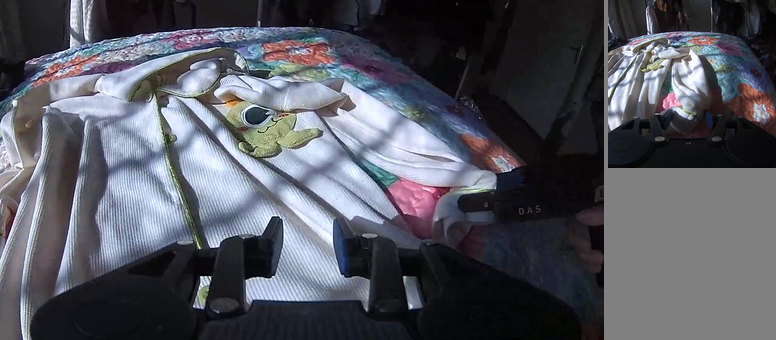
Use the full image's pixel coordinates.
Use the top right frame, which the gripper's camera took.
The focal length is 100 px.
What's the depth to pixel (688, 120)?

Depth: 12.7 cm.

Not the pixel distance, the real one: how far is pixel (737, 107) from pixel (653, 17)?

I get 119.5 cm.

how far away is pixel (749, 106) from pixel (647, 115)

The distance is about 23.5 cm.

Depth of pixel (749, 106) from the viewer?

Somewhere near 19.4 cm.

